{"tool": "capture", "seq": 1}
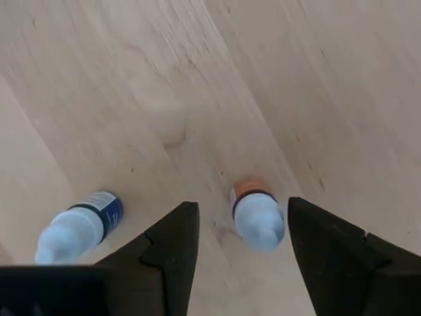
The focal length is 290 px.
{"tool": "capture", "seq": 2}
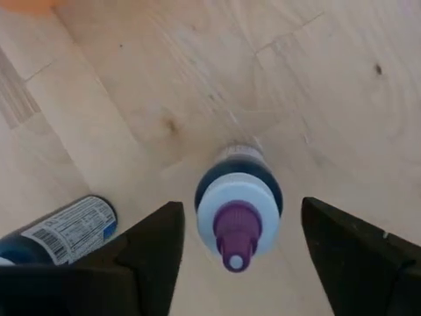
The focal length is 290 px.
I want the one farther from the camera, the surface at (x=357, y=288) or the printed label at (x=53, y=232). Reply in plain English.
For the surface at (x=357, y=288) versus the printed label at (x=53, y=232), the deeper object is the printed label at (x=53, y=232).
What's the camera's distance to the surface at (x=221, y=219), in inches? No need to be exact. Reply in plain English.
Relative to the camera, the surface at (x=221, y=219) sits at a depth of 3 inches.
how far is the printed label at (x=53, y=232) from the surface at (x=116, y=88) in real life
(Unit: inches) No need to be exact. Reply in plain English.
Going straight from the surface at (x=116, y=88) to the printed label at (x=53, y=232) covers 4 inches.
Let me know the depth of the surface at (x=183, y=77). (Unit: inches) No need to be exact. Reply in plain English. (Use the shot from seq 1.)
The surface at (x=183, y=77) has a depth from the camera of 5 inches.
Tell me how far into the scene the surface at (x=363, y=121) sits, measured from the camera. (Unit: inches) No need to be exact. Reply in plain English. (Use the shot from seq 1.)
Seen from the camera, the surface at (x=363, y=121) lies at a depth of 5 inches.
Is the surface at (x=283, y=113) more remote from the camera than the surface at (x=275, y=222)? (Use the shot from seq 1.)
Yes.
